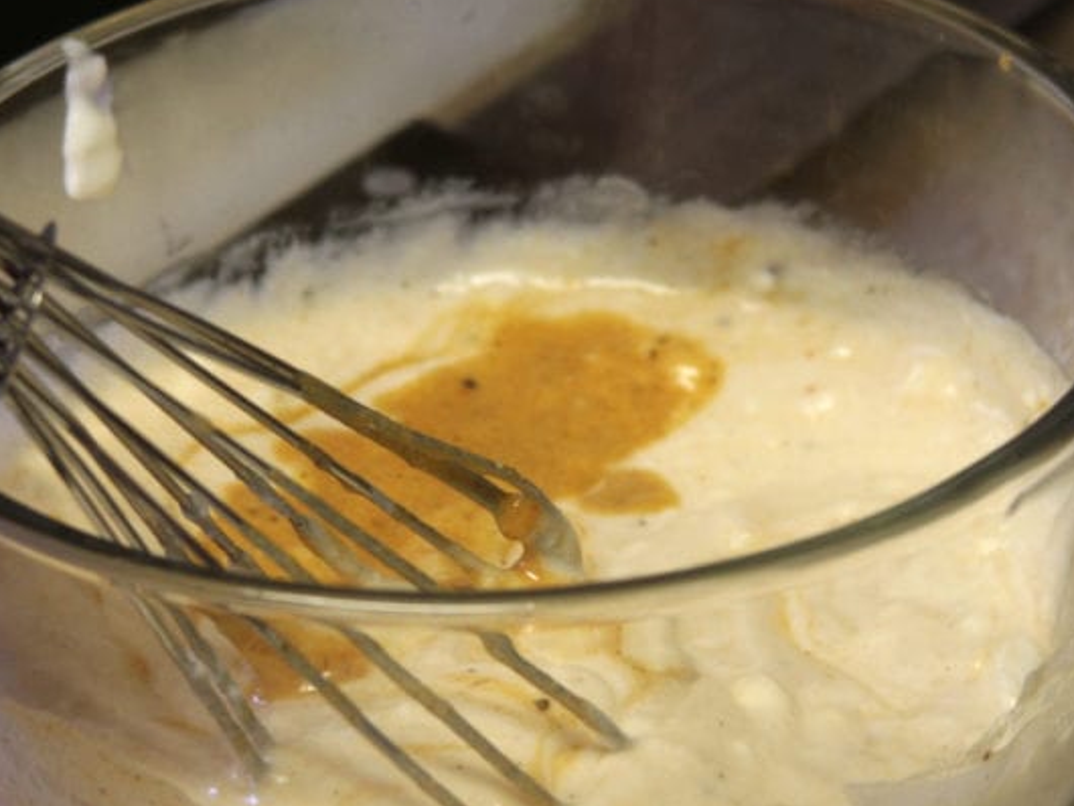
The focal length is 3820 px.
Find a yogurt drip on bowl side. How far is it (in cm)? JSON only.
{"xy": [88, 126], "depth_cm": 51.3}
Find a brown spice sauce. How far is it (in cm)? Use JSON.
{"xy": [515, 424], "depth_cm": 52.0}
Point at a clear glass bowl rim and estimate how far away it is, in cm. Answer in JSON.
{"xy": [527, 600], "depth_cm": 41.0}
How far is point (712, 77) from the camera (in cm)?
54.1
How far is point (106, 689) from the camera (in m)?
0.43
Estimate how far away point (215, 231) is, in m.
0.55
